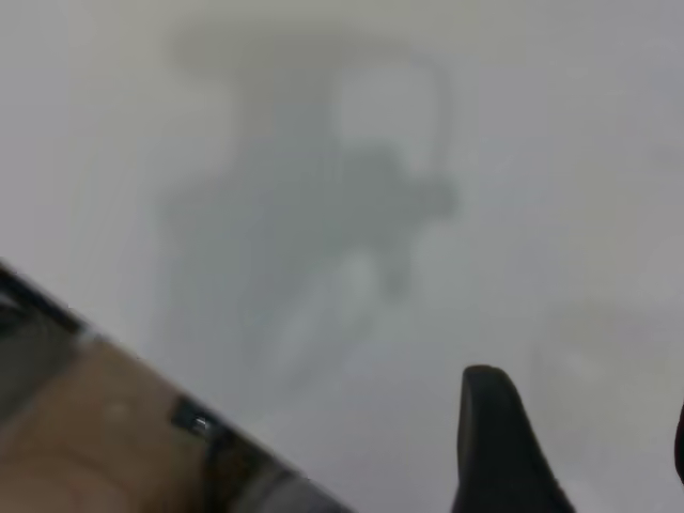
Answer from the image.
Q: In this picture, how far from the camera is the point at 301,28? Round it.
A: Approximately 36 centimeters.
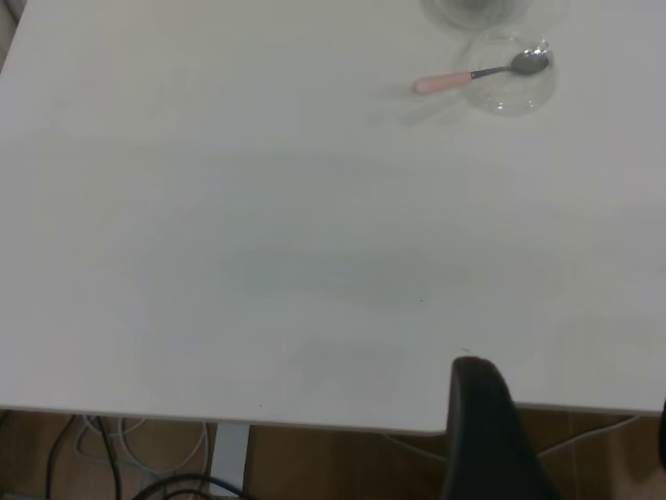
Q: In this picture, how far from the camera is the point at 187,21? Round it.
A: Approximately 60 centimeters.
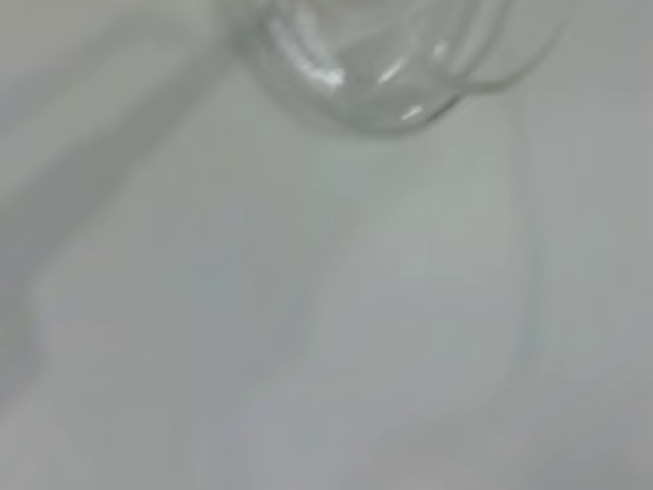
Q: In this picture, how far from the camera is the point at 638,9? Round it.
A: Approximately 34 centimeters.
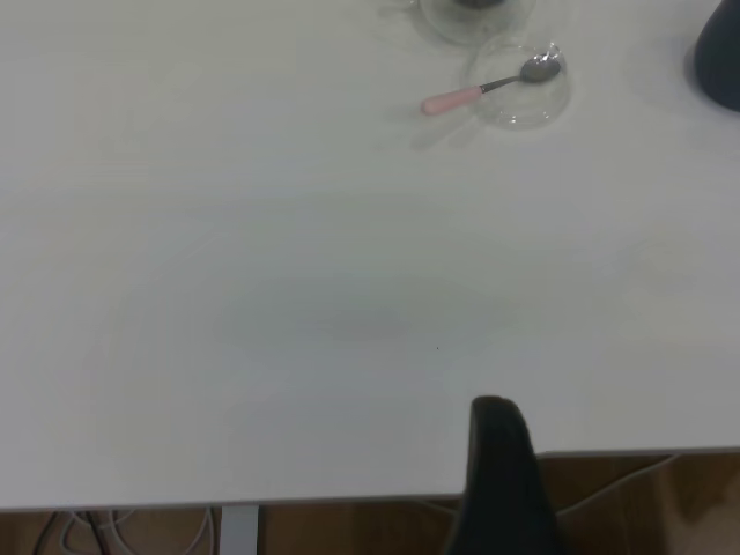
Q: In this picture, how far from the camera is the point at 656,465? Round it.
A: Approximately 107 centimeters.
